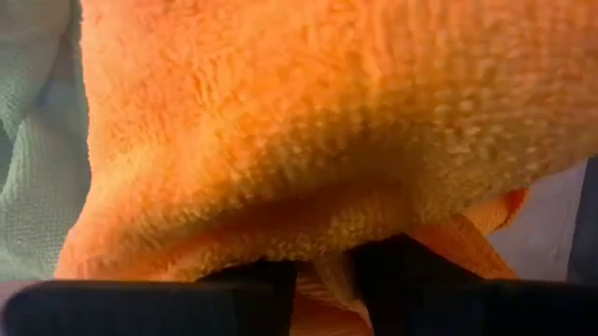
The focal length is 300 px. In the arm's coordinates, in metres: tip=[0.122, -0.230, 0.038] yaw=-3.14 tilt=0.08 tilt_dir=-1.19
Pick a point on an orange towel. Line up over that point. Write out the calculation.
Orange towel: pixel (314, 126)
Where the gripper would land: (329, 223)
Gap right in the picture: about -0.006 m
Gap up in the picture: about 0.040 m
Picture right, in the arm's axes = (cos(yaw), sin(yaw)) = (cos(-3.14), sin(-3.14)) = (-1.000, -0.002)
Picture up, in the arm's axes = (-sin(yaw), cos(yaw)) = (0.002, -1.000)
Move = gap right * picture right + gap up * picture up = -0.006 * (-1.000, -0.002) + 0.040 * (0.002, -1.000) = (0.006, -0.040) m
New position = tip + move = (0.122, -0.230) + (0.006, -0.040) = (0.128, -0.270) m
Length of the move = sqrt(0.006^2 + (-0.040)^2) = 0.040 m
Already lined up (within 0.02 m)? 0.040 >= 0.02, so no
